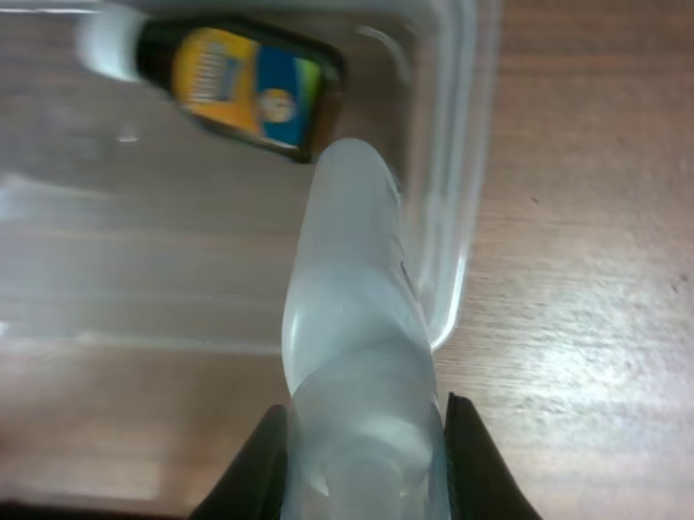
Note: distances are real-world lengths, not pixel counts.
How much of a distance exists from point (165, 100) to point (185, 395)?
0.184m

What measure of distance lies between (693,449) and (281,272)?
0.277 meters

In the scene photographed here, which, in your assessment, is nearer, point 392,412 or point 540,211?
point 392,412

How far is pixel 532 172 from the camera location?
237 mm

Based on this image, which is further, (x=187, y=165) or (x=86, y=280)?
(x=86, y=280)

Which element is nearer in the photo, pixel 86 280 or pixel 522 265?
pixel 522 265

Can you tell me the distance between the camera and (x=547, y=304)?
263 mm

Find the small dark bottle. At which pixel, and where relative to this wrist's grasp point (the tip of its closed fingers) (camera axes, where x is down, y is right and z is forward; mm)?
[242,80], offset (-109, -42, 99)

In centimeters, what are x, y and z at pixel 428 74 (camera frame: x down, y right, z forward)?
(-8.8, 3.9, 22.3)

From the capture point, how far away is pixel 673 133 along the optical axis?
0.742 ft

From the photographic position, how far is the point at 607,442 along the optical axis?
295mm

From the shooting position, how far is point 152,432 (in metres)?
0.318

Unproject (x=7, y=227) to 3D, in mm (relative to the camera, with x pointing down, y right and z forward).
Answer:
(-19, -197, 267)

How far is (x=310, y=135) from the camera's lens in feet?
0.661

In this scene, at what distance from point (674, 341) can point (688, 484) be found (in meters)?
0.110

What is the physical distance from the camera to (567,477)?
308 mm

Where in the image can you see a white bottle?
(357, 318)

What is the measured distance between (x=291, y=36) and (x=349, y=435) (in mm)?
174

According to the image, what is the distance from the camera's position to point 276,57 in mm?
191
